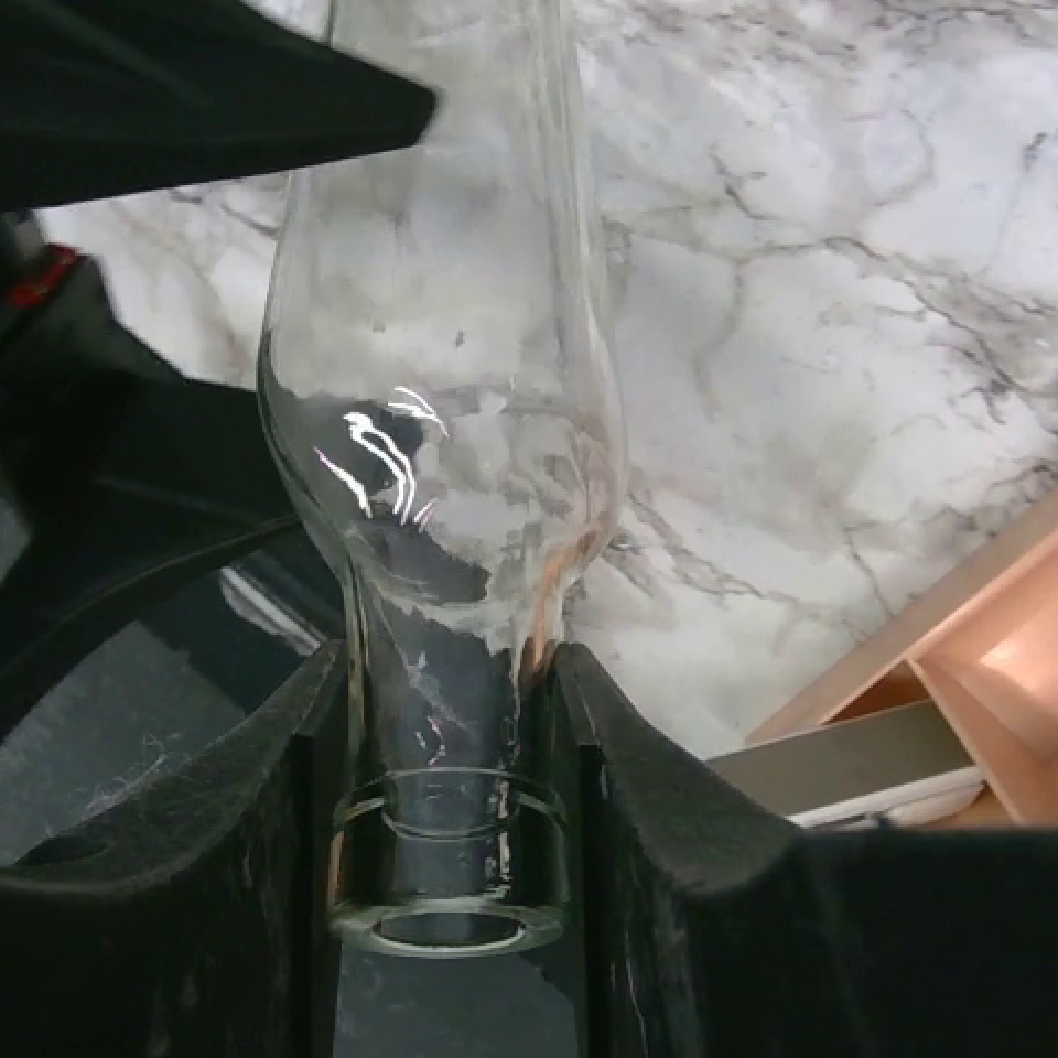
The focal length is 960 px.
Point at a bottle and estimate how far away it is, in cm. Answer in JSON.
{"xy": [435, 375], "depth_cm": 13.5}
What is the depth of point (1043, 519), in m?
0.289
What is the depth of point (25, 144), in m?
0.128
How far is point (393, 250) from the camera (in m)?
0.145
